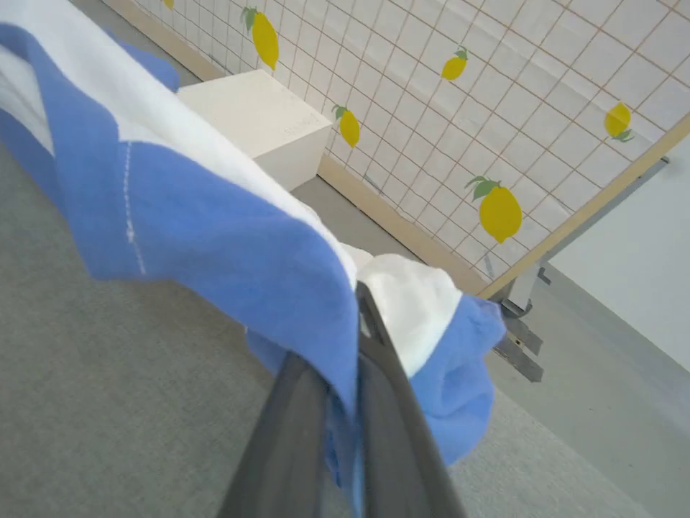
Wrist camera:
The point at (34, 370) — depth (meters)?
Roughly 0.138 m from the viewpoint.
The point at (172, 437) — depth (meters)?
Roughly 0.143 m from the viewpoint.
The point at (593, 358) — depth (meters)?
Roughly 0.776 m from the viewpoint.
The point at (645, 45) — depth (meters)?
Roughly 0.413 m from the viewpoint.
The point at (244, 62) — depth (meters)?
Roughly 0.785 m from the viewpoint.
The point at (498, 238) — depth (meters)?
Roughly 0.647 m from the viewpoint.
